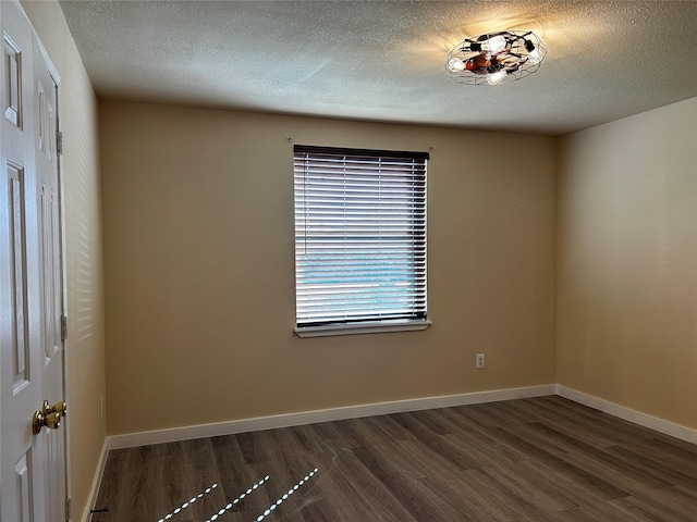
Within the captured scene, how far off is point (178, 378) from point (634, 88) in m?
3.68

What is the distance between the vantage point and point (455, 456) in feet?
10.8

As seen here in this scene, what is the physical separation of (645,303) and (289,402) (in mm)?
2856

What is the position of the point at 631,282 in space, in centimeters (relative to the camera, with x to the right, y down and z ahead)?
(223, 17, 392)

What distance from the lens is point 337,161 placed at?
13.1 ft

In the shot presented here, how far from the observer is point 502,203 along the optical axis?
448cm

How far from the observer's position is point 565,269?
4566 mm

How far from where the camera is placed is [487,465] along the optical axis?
315 cm

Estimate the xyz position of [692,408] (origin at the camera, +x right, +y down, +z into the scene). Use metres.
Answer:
(2.41, 1.04, 3.48)

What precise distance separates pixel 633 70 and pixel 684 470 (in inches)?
96.0

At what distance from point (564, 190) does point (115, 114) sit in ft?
12.4

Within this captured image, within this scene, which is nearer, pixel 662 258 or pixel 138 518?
pixel 138 518

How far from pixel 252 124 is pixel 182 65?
99 centimetres

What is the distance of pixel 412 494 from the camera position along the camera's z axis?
2799 millimetres

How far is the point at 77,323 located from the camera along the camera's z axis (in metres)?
2.35

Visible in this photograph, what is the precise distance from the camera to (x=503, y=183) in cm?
448

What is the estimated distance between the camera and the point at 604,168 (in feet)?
13.6

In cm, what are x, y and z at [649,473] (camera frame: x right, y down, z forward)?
(184, 130, 302)

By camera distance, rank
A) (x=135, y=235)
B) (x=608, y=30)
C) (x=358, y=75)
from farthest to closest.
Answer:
(x=135, y=235) > (x=358, y=75) > (x=608, y=30)

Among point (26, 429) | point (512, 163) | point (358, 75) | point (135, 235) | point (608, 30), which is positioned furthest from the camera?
point (512, 163)

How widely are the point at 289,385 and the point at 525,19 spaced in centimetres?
294

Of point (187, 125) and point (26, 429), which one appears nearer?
point (26, 429)
